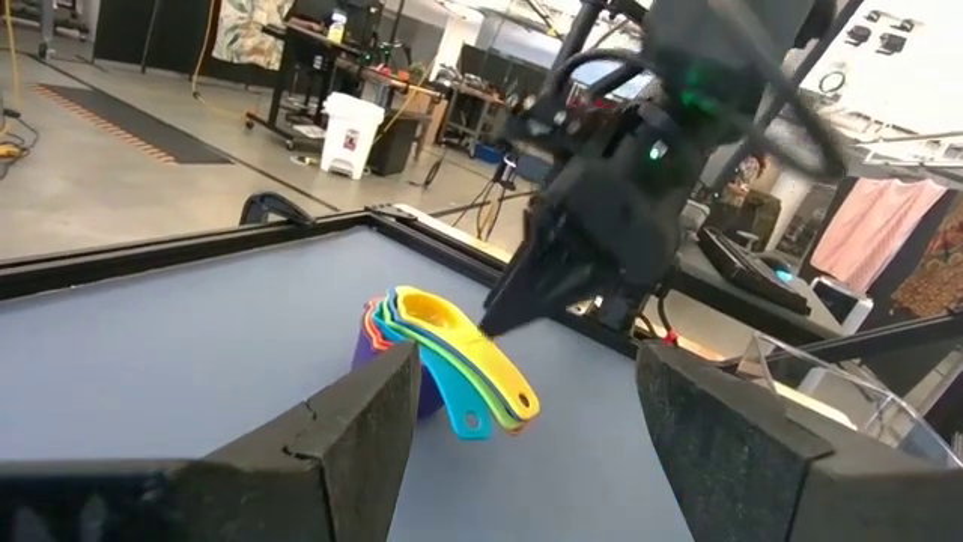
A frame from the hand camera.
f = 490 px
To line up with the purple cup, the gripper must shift left.
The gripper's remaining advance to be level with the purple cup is 21 cm.
